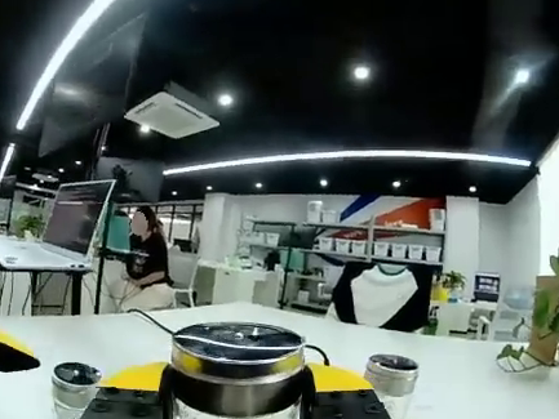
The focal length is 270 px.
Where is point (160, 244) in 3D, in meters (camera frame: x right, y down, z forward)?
(-0.966, 0.273, 2.066)

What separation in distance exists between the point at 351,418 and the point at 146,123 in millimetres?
3806

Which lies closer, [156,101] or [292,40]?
[292,40]

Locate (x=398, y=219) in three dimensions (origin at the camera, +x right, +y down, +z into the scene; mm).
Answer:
(2299, 140, 4921)

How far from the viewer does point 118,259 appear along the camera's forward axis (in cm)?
194.0

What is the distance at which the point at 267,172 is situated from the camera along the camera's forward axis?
5760 millimetres

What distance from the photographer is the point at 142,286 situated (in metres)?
1.969

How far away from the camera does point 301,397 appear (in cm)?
8.9

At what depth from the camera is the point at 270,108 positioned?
11.586ft

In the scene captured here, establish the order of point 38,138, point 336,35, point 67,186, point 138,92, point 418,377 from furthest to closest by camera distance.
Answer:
point 38,138
point 138,92
point 336,35
point 67,186
point 418,377

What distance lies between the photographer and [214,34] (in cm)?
221.5

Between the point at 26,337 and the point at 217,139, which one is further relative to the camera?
the point at 217,139

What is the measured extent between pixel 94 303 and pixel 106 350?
1.756m

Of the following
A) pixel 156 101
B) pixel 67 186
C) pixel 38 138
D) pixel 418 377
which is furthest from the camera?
pixel 38 138

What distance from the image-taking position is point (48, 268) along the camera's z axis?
45.7 cm

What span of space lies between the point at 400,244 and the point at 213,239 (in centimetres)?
374.5

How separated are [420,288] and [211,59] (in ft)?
9.281

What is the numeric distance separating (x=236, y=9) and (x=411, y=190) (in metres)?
4.516

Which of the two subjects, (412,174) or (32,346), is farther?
(412,174)

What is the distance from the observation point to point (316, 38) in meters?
2.205

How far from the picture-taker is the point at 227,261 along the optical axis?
4193 mm

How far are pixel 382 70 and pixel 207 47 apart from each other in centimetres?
181.0

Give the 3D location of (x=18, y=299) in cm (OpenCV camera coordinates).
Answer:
(-163.2, 52.3, 105.6)
